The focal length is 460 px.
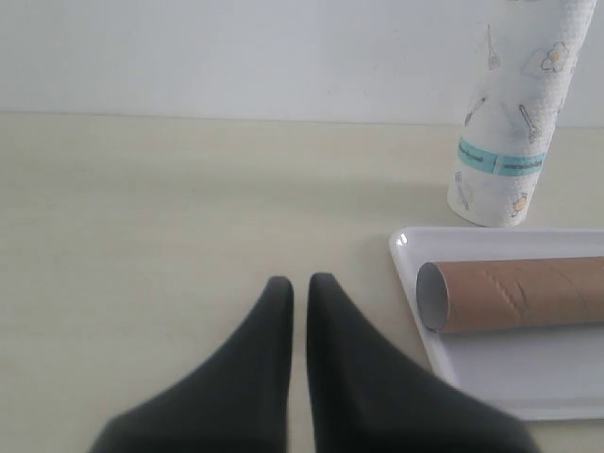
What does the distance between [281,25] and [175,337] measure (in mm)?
435

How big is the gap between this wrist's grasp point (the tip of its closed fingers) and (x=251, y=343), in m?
0.040

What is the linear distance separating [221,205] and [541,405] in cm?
32.9

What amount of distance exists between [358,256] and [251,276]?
0.100 metres

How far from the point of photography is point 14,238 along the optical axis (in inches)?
16.94

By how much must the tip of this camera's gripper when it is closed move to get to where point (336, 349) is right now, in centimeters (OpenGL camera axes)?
(0.5, 0.7, 4.0)

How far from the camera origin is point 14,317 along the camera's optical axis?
351 mm

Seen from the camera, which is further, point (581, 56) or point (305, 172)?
point (581, 56)

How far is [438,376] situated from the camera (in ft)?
1.043

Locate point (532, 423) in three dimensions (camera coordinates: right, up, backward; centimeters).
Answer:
(14.6, -13.7, -29.4)

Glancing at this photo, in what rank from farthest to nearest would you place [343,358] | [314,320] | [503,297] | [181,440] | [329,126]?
1. [329,126]
2. [503,297]
3. [314,320]
4. [343,358]
5. [181,440]

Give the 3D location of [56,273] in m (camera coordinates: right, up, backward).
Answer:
(-0.205, -0.057, -0.393)

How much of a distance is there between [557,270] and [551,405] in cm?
9.3

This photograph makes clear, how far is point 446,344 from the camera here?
0.341 metres

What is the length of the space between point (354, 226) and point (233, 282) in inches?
5.56

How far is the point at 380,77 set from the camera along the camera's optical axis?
0.657 metres

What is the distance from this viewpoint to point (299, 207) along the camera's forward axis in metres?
0.492

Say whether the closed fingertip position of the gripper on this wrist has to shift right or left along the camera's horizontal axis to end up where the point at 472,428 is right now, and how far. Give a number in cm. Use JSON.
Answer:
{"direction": "right", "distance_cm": 1.8}

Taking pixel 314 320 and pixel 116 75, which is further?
pixel 116 75

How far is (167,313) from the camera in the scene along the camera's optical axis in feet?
1.176

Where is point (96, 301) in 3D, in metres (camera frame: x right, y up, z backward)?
(-0.160, -0.075, -0.367)

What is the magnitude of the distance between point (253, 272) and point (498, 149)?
0.828 feet

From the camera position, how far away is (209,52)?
2.063ft

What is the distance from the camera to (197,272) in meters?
0.399

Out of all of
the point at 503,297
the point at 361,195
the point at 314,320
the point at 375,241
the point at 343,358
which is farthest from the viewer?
the point at 361,195

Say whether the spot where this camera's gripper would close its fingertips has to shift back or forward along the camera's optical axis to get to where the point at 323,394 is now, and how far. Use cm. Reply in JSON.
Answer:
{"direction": "back", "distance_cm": 3.0}

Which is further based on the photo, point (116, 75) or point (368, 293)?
point (116, 75)
